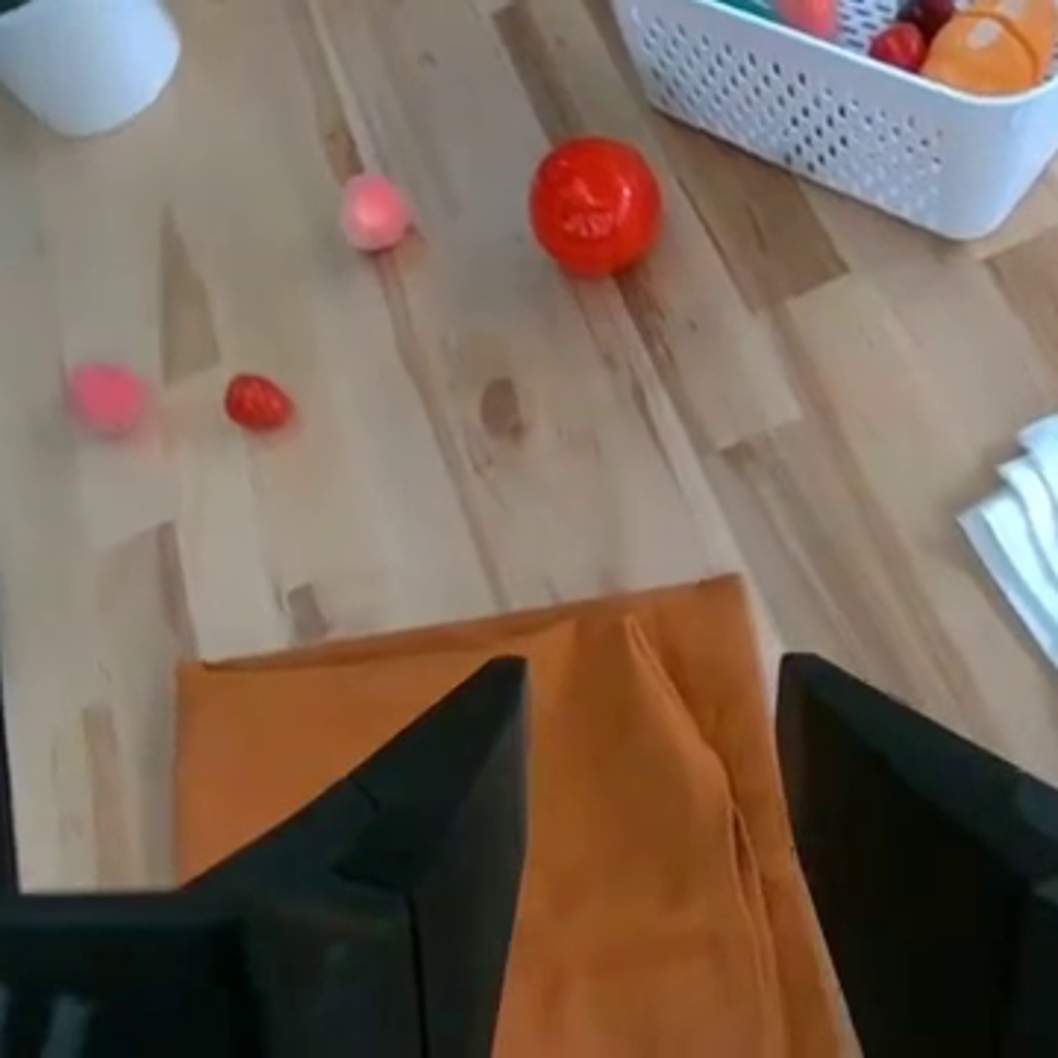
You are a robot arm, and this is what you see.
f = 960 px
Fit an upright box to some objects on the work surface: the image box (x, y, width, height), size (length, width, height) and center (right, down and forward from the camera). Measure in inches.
- red strawberry: [223, 373, 71, 59]; [1.0, 0.7, 0.8]; [-4.6, -2.1, 16.8] in
- pink ball: [341, 173, 70, 80]; [1.2, 1.0, 1.1]; [-2.7, -5.5, 17.4] in
- pink ball: [68, 364, 82, 74]; [1.2, 1.0, 0.9]; [-7.7, -2.3, 17.8] in

